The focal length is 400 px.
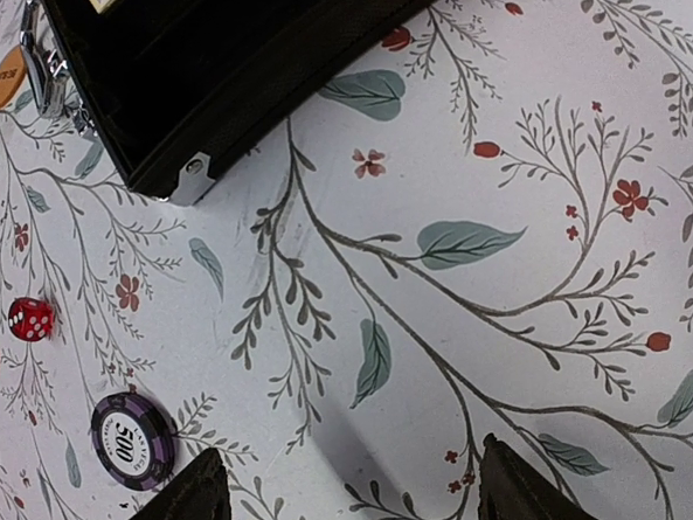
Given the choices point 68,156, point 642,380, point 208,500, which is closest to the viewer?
point 208,500

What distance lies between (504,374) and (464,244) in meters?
0.041

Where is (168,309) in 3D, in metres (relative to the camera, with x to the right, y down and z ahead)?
(-0.064, 0.018, 0.134)

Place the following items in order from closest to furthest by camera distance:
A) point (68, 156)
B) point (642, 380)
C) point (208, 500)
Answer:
1. point (208, 500)
2. point (642, 380)
3. point (68, 156)

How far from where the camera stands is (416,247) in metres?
0.118

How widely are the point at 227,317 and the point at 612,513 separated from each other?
0.150 metres

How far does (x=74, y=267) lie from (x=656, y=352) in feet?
0.739

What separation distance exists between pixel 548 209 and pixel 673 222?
1.88 inches

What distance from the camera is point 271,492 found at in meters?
0.120

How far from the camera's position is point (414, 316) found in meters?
0.117

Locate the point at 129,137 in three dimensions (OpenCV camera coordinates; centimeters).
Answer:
(-6.6, -3.7, 10.5)

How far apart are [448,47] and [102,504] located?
23.6 centimetres

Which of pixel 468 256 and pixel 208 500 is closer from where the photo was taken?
pixel 208 500

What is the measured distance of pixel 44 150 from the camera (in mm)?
160

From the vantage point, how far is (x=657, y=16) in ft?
0.349

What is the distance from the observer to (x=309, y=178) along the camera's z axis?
0.128m

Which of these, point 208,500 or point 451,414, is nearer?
point 208,500

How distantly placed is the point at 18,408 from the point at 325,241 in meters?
0.188

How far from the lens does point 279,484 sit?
0.120m

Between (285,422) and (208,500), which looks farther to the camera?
(285,422)

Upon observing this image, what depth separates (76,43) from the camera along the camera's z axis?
11.9 centimetres

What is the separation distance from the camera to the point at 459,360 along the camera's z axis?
112mm

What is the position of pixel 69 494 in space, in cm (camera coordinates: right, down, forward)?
(-13.6, 11.4, 13.9)
